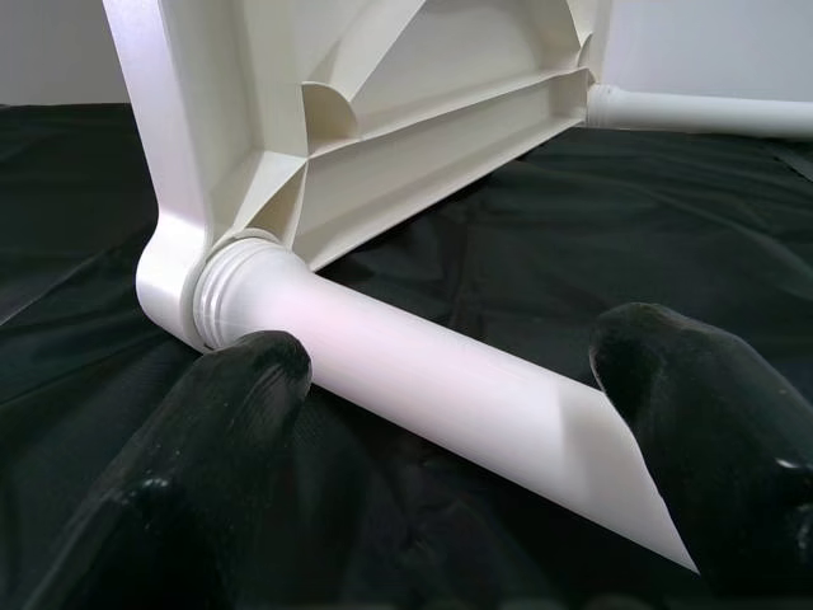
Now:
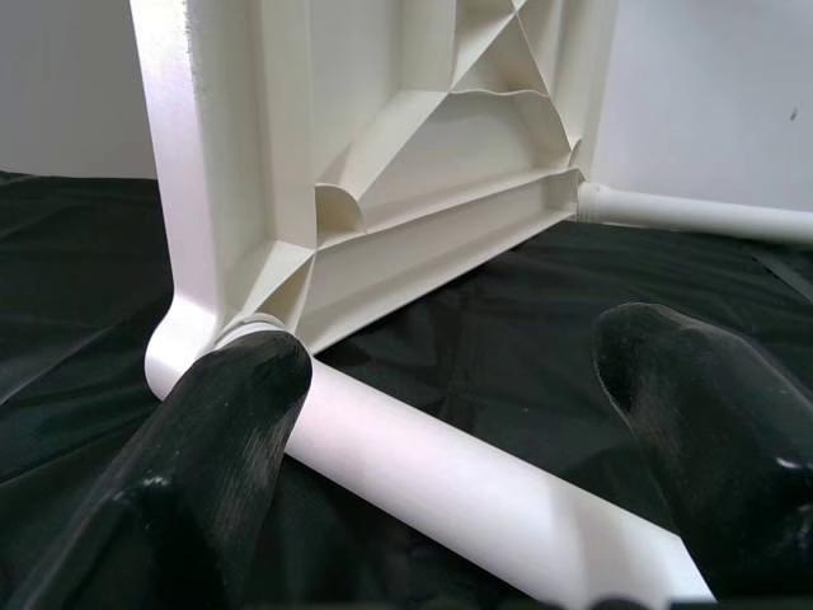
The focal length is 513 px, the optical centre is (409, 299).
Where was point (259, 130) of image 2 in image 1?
[233, 18]
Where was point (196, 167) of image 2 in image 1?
[165, 63]
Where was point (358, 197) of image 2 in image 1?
[351, 98]
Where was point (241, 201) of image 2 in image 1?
[221, 103]
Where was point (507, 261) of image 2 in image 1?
[513, 170]
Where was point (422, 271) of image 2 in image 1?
[424, 182]
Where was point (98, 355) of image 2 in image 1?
[90, 283]
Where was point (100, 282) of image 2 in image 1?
[87, 210]
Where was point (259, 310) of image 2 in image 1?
[251, 225]
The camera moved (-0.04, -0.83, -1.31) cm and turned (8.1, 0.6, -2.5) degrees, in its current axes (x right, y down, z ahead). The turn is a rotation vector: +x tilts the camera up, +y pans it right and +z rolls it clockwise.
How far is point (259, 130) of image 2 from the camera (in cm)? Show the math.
In image 1: (233, 18)
Lens distortion: small
With the camera's turn undone = (233, 18) rotated by (-8.1, -0.6, 2.5) degrees = (249, 98)
Parallax in y = 98 - 130 = -32 px
Pixels from centre = 98 - 299 = -201 px
Depth = (focal length * move down - pixels from centre * move ahead) / parallax = (513 * (-0.83) - (-201) * (-1.31)) / (-32) = (-425.79 - 263.31) / (-32) = -689.1 / (-32) = 21.5 cm
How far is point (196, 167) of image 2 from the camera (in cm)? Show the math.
In image 1: (165, 63)
Lens distortion: small
With the camera's turn undone = (165, 63) rotated by (-8.1, -0.6, 2.5) degrees = (180, 135)
Parallax in y = 135 - 167 = -32 px
Pixels from centre = 135 - 299 = -164 px
Depth = (focal length * move down - pixels from centre * move ahead) / parallax = (513 * (-0.83) - (-164) * (-1.31)) / (-32) = (-425.79 - 214.84) / (-32) = -640.63 / (-32) = 20.0 cm
